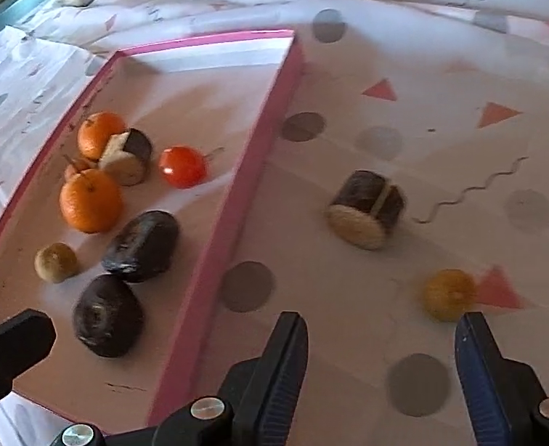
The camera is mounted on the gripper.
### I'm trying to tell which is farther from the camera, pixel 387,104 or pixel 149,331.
pixel 387,104

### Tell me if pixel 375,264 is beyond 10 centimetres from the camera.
yep

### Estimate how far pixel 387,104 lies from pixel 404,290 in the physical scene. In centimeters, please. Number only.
14.3

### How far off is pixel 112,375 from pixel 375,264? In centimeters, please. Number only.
16.0

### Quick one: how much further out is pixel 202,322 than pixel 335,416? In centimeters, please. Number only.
3.2

